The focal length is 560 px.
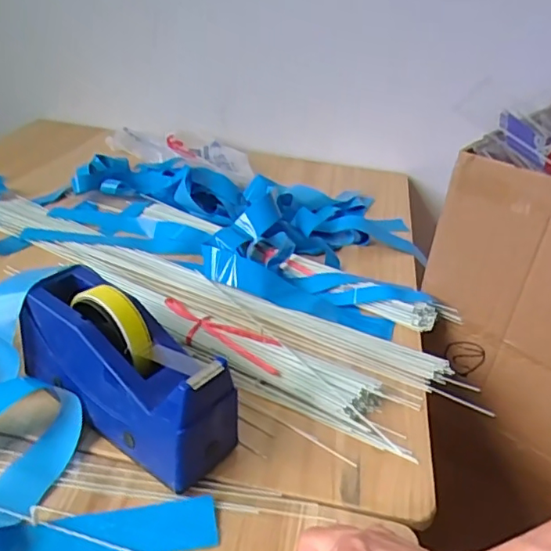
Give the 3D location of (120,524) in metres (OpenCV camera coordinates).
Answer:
(-0.112, 0.179, 0.400)

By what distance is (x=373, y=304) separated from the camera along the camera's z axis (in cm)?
65.8

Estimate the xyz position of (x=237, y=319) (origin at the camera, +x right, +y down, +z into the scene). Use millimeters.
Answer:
(-42, 49, 611)

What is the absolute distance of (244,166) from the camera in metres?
0.961

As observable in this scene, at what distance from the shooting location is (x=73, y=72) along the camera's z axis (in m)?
1.041

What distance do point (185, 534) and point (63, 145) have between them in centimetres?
97.3

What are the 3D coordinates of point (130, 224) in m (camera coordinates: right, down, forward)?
(-0.204, -0.072, 0.783)

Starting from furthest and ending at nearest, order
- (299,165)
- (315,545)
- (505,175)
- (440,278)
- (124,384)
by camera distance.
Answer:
(299,165) > (440,278) > (505,175) > (124,384) > (315,545)

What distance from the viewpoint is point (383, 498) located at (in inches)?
17.29

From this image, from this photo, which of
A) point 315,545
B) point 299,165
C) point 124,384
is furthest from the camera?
point 299,165

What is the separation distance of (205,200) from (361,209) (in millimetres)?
255

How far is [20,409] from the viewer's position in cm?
48.5

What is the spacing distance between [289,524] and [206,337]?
0.685ft

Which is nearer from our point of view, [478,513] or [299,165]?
[478,513]

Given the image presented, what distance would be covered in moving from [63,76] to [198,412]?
0.881 m

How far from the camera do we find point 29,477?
0.423 meters

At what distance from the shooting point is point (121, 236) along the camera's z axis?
766mm

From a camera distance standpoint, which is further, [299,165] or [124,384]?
[299,165]

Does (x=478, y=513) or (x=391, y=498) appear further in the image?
(x=478, y=513)

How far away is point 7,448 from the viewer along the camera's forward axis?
44.9cm

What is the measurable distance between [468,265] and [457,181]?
0.099m

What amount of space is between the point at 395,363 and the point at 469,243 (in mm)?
166

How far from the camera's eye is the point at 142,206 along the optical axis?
0.819 meters
